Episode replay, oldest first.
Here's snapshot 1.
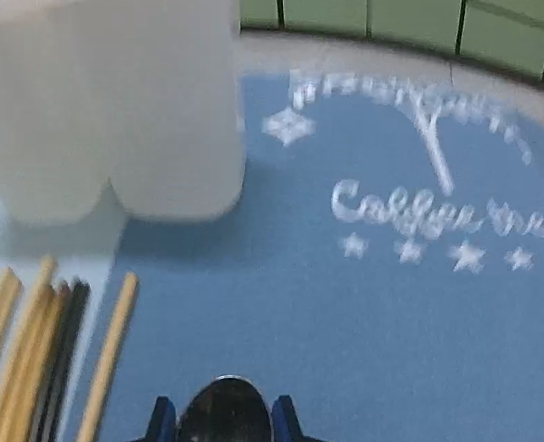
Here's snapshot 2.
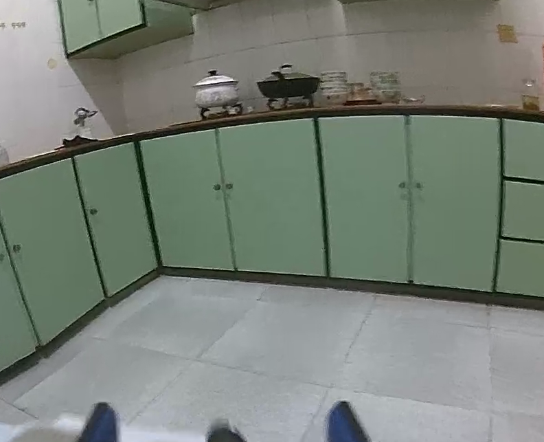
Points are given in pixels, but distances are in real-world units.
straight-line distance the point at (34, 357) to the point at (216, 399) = 88.6 cm
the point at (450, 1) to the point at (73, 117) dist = 219.5 cm
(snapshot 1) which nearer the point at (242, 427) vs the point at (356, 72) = the point at (242, 427)
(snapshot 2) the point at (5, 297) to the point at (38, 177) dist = 50.0 cm
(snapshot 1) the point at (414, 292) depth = 17.4 cm
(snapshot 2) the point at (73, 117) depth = 233.1 cm
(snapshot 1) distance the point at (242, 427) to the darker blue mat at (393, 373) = 6.6 cm
